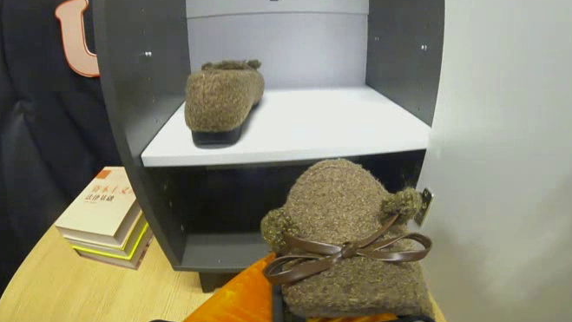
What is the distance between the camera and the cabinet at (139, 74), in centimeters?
27.2 cm
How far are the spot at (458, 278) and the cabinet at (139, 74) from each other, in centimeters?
43.2 cm
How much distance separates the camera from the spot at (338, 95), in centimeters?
45.9 cm
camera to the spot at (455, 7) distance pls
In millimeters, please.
204 mm
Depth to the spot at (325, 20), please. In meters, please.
0.455 m
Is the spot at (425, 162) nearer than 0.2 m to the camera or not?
nope
